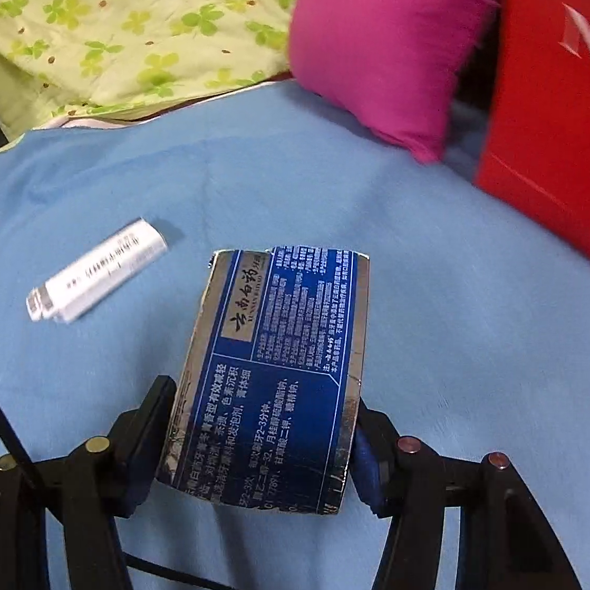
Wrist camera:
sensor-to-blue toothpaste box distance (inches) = 3.7
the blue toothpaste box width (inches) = 2.1
